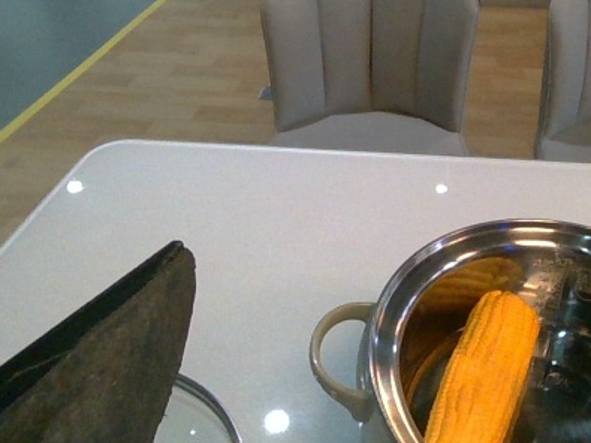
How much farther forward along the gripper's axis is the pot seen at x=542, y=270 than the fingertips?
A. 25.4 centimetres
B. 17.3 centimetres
A. 25.4 centimetres
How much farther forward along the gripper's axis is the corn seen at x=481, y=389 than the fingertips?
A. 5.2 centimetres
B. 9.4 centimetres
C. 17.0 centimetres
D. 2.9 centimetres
C. 17.0 centimetres
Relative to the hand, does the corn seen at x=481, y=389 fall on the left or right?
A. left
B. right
B. right
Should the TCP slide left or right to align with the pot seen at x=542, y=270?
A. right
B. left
A. right
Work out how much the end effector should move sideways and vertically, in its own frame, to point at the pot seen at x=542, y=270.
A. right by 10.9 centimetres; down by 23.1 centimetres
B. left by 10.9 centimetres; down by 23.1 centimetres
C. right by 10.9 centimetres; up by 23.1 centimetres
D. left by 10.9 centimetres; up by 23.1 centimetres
A. right by 10.9 centimetres; down by 23.1 centimetres
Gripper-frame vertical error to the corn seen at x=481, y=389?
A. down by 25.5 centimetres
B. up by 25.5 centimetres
A. down by 25.5 centimetres
